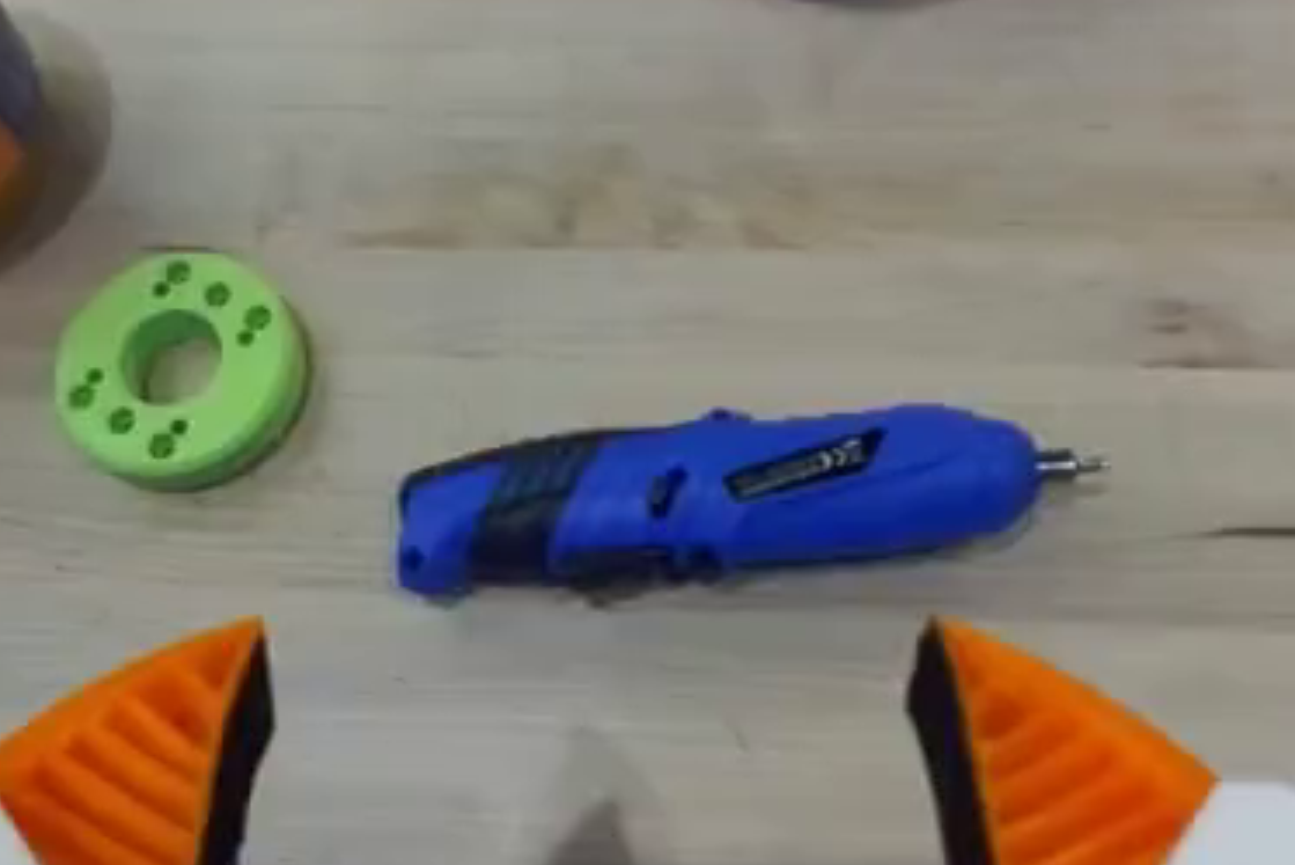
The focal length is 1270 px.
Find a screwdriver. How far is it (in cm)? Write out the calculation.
Pixel: (730, 498)
Edge pixels: (398, 538), (1073, 451)
Size in pixels = √((1073 − 398)² + (538 − 451)²) = 681 px
True size ≈ 22.4 cm
Distance = focal length × true size / size in pixels = 1270 × 22.4 / 681 = 41.8 cm
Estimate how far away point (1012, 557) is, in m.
0.419
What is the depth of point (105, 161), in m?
0.509
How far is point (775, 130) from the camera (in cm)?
47.9
